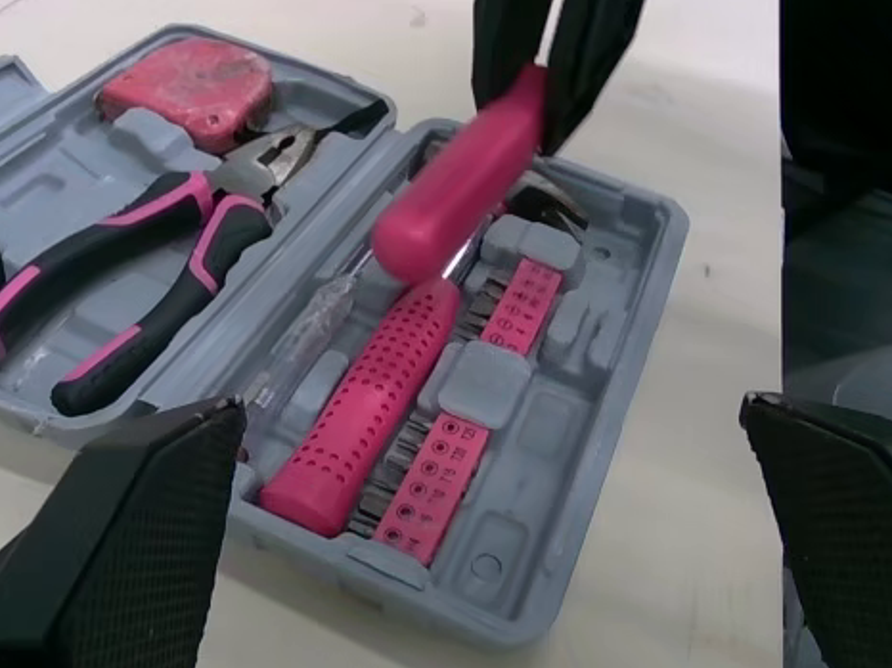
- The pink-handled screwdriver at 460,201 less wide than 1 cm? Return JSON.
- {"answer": false}
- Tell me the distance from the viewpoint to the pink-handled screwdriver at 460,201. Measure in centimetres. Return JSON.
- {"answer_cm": 19}
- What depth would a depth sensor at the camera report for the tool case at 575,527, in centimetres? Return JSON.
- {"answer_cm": 20}
